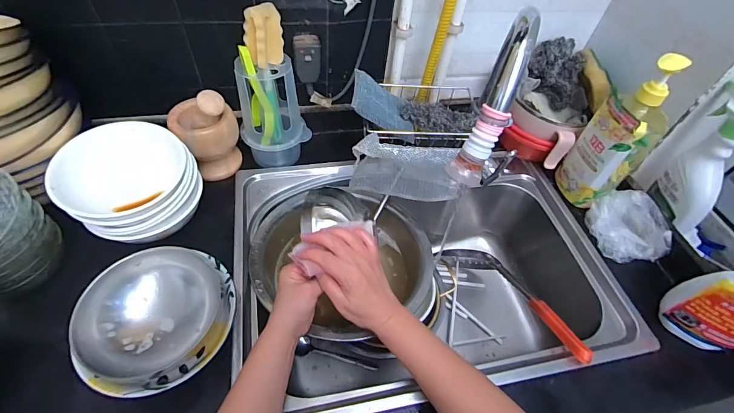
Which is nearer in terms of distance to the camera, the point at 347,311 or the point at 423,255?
the point at 347,311

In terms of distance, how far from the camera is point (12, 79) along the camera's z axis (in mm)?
451

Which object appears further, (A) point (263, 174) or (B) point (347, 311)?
(A) point (263, 174)

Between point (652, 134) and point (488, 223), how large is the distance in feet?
1.06

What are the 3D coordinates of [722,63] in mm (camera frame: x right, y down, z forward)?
(495, -200, 503)

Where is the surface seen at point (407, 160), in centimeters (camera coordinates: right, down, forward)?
(5.9, -6.6, 51.7)

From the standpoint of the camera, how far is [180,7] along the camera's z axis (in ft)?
1.73

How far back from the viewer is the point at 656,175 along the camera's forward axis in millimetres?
642

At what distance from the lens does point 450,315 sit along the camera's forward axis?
0.70 meters

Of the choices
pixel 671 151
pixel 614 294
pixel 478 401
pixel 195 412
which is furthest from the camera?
pixel 671 151

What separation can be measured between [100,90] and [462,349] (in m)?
0.75

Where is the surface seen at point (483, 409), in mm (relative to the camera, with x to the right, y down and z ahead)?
(122, 213, 378)

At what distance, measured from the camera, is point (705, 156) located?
0.55m

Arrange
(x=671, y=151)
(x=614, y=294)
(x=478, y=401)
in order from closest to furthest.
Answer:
(x=478, y=401) → (x=614, y=294) → (x=671, y=151)

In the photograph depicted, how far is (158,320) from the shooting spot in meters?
0.45

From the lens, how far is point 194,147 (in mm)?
566

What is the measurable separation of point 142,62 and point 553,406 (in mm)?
756

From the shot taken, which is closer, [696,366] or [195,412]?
[195,412]

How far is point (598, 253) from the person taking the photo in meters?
0.60

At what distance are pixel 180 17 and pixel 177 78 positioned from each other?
94 mm

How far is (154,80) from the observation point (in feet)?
1.89

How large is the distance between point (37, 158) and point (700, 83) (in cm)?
93.4

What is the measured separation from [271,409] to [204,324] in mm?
131
